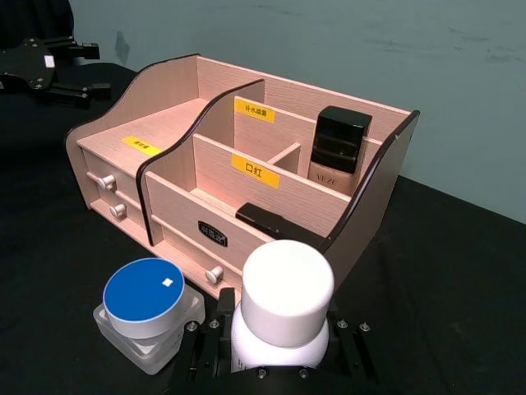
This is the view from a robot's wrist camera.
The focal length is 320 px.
Of the blue lid and the drawer knob near (214,276), the more remote from the camera is the drawer knob.
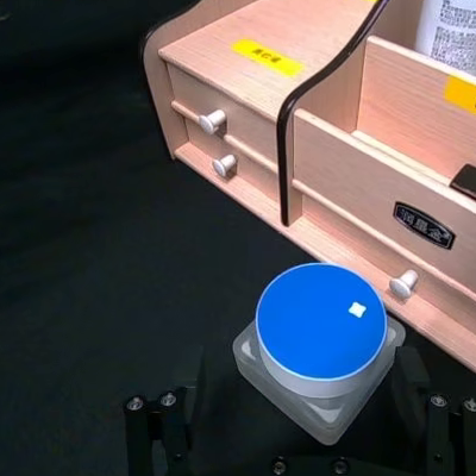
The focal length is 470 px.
Of the drawer knob near (211,123) and the blue lid, the more remote from the camera is the drawer knob.
